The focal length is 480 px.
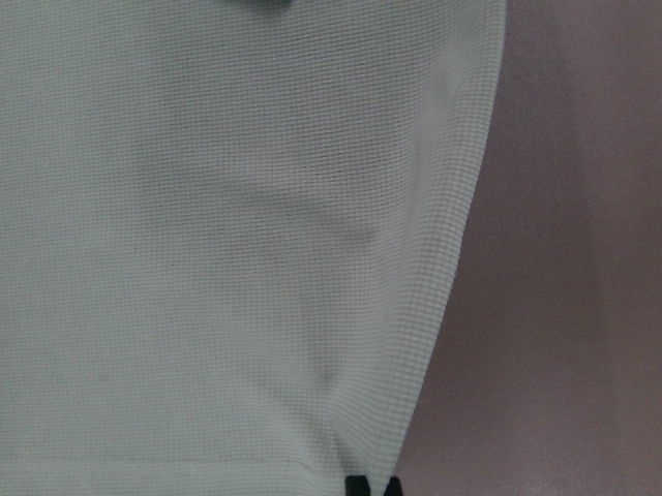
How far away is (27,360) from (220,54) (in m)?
0.172

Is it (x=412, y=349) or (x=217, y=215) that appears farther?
(x=217, y=215)

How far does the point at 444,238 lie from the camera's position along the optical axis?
0.556 ft

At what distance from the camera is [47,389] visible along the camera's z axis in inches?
9.00

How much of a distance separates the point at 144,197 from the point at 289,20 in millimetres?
102

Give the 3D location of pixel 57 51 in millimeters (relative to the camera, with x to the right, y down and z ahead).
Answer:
(-129, -92, 224)

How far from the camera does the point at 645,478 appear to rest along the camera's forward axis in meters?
0.200

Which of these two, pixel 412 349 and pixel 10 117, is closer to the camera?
pixel 412 349

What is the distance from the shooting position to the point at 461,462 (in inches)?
8.24

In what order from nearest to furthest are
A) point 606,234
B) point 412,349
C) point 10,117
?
point 412,349
point 606,234
point 10,117

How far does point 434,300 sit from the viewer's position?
0.536 feet

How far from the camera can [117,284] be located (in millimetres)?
221

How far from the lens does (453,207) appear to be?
0.173m

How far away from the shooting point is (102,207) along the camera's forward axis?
8.65 inches

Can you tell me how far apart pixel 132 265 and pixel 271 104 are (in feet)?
0.316

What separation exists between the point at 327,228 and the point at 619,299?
0.126 metres

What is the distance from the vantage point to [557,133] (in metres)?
0.200

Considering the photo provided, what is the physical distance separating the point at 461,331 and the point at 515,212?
0.183 ft

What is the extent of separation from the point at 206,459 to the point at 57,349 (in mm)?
88

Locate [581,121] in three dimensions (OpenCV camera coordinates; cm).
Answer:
(10.4, -5.2, 19.9)

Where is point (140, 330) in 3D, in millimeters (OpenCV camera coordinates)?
(-89, 39, 221)

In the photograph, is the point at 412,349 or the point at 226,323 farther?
the point at 226,323

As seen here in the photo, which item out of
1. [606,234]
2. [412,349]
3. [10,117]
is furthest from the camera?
[10,117]
